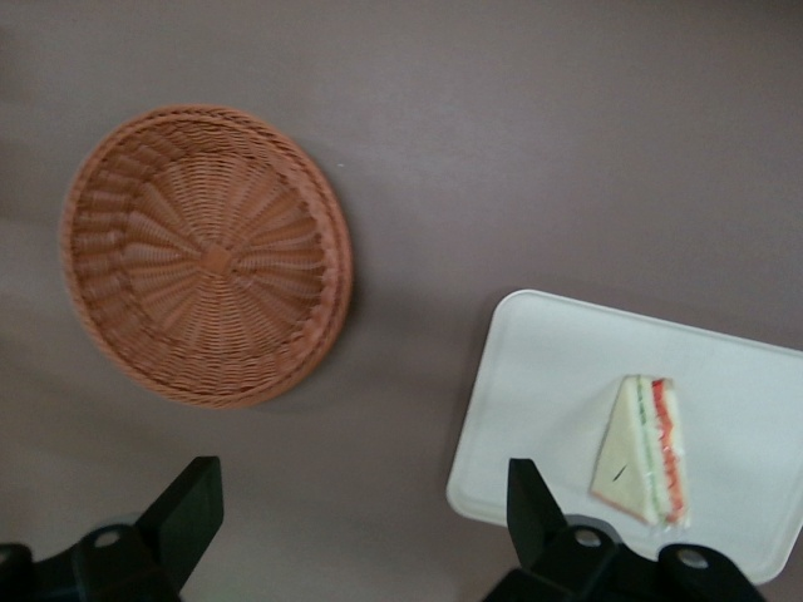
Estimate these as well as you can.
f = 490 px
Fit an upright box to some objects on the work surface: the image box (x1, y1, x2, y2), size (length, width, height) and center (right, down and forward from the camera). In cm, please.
- brown wicker basket: [61, 105, 353, 408]; [28.2, 28.1, 6.0]; [-18.9, -4.0, 49.5] cm

